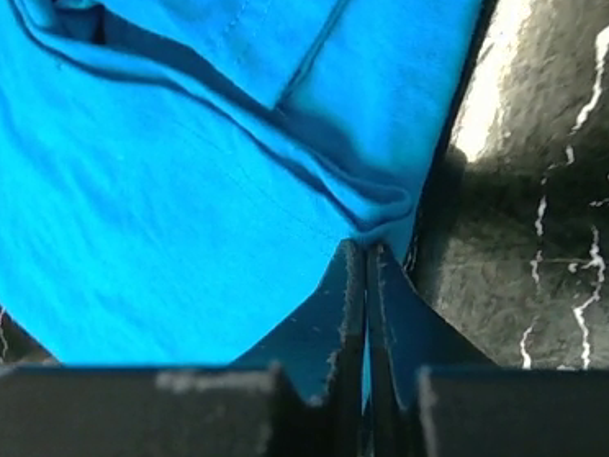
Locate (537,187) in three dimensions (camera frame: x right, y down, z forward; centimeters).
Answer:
(4.9, -0.9, 13.1)

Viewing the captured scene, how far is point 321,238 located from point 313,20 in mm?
55

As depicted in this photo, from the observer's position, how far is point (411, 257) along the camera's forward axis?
0.164 meters

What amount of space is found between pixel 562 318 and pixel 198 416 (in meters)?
0.124

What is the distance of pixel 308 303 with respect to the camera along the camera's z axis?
4.17 inches

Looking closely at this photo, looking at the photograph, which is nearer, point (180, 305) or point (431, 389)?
point (431, 389)

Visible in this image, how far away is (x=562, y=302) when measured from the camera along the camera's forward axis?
5.46 inches

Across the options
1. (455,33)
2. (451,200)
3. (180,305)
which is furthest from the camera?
(180,305)

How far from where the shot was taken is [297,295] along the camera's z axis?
185 millimetres

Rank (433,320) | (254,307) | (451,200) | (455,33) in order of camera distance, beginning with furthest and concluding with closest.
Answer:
(254,307), (451,200), (455,33), (433,320)

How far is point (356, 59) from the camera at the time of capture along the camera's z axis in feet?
0.470

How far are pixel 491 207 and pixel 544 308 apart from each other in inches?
1.03

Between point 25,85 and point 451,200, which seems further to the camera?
point 25,85

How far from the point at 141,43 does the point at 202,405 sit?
0.170m

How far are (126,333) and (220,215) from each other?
9.2cm

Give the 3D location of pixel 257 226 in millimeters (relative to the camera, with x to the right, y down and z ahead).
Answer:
(-13, -1, 185)

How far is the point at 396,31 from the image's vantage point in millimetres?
134

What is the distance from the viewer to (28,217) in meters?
0.281

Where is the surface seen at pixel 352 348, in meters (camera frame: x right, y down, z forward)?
(0.007, 0.016, 0.088)

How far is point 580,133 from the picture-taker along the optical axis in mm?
120

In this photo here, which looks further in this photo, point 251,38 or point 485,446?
point 251,38

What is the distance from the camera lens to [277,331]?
3.73 inches
